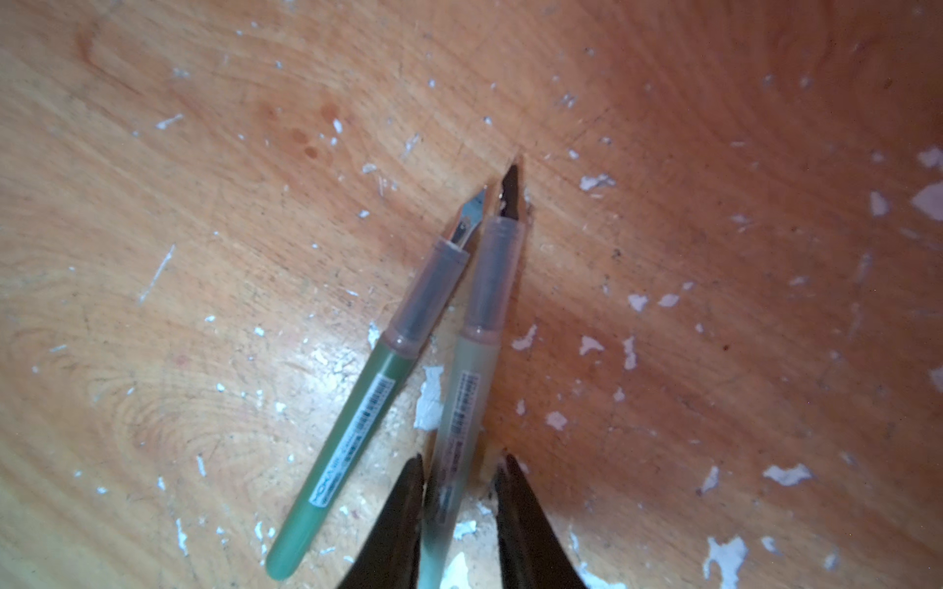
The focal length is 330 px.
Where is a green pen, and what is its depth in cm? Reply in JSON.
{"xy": [394, 357], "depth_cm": 8.9}
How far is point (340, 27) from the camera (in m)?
0.092
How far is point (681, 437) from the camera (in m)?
0.095
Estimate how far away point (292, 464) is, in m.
0.107
